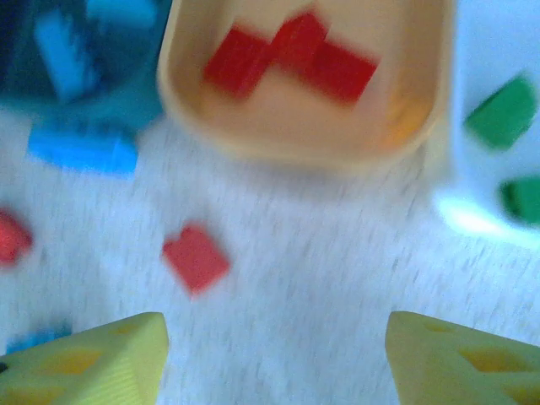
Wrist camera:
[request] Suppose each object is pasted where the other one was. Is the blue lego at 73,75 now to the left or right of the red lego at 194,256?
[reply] right
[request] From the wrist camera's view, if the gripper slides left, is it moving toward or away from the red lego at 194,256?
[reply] toward
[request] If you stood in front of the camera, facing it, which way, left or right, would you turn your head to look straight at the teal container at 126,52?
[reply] right
